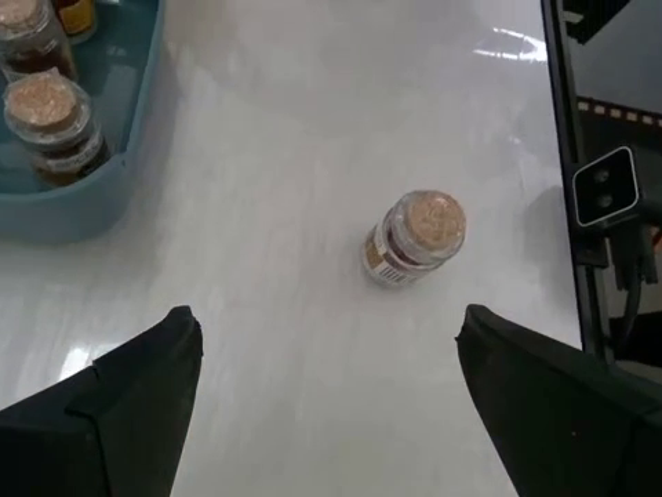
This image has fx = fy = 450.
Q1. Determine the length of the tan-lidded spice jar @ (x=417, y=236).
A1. 6.2 centimeters.

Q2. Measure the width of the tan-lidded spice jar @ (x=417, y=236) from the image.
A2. 3.7 centimeters.

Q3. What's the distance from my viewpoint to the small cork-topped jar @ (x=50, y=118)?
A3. 19.4 centimeters.

